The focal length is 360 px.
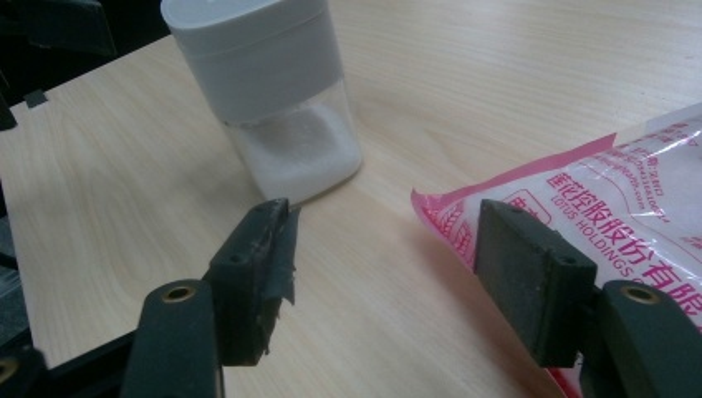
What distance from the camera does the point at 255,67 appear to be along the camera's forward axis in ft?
0.519

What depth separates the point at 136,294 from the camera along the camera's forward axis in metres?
0.208

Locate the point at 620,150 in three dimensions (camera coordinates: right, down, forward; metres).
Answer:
(0.108, -0.020, 0.143)

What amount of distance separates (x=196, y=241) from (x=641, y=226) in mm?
223

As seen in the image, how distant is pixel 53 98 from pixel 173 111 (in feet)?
0.678

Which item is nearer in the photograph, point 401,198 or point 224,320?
point 224,320

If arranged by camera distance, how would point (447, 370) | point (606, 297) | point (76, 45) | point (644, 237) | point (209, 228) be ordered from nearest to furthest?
point (606, 297)
point (644, 237)
point (447, 370)
point (76, 45)
point (209, 228)

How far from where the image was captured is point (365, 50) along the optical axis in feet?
1.195

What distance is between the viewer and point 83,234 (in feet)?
0.834

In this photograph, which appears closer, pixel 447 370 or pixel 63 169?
pixel 447 370

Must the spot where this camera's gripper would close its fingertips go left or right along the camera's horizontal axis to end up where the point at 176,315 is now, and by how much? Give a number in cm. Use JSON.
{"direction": "left", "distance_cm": 3.7}

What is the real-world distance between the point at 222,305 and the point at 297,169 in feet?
0.485

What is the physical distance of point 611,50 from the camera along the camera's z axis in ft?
0.931

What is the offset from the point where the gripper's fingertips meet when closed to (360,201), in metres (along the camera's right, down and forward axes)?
(-0.003, -0.005, 0.111)

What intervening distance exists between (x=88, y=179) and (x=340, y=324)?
263 millimetres

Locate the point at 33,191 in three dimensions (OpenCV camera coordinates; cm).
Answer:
(-27.0, -0.6, 30.4)

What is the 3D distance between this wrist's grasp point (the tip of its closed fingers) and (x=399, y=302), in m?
0.076

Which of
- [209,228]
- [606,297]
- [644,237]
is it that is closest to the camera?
[606,297]

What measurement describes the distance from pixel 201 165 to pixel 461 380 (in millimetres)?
236

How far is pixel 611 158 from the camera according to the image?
0.141m

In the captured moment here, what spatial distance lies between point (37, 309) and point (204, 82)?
176mm

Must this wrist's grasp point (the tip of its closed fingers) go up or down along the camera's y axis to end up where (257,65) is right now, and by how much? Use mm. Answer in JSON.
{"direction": "up", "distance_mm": 65}

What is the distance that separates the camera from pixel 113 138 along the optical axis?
34.2 cm

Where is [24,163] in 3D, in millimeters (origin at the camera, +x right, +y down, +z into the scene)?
(-312, -34, 342)

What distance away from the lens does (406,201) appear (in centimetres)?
21.6

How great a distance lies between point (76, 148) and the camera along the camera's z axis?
342mm

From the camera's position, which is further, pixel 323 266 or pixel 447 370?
pixel 323 266
